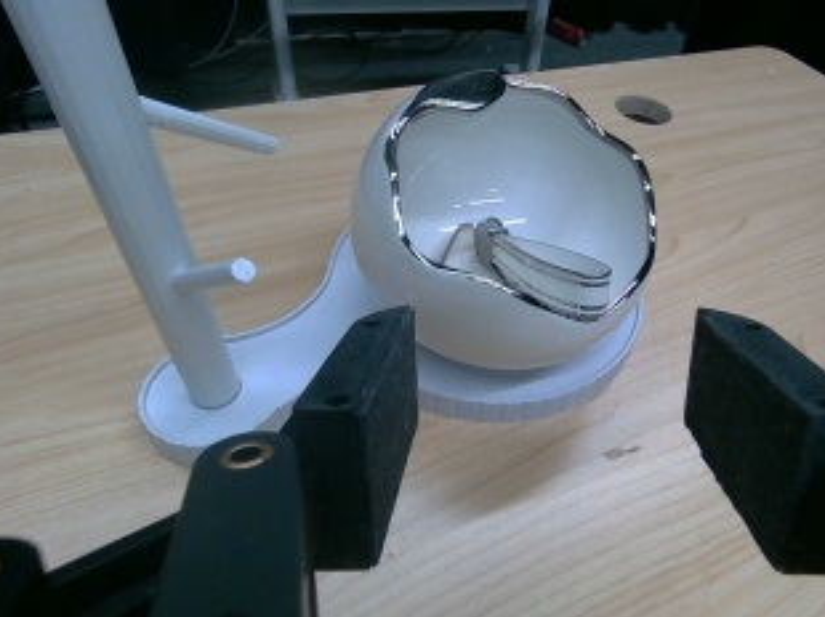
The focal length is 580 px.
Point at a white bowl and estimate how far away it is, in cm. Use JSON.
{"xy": [488, 150], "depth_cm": 28.8}
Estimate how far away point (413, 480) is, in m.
0.243
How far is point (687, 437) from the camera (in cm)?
27.4
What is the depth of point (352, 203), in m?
0.232
